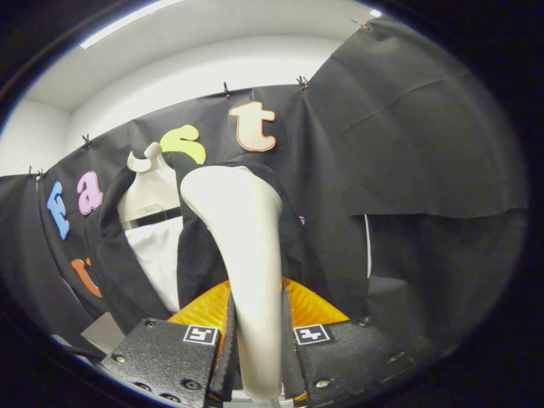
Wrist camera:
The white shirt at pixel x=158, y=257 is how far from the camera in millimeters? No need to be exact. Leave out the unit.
217

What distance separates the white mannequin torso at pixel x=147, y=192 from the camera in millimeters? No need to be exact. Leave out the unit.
238

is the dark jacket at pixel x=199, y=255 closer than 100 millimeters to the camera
no

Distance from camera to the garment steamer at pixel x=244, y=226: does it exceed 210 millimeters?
no

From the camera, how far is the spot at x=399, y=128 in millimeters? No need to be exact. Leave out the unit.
383

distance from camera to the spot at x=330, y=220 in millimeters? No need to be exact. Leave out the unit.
765

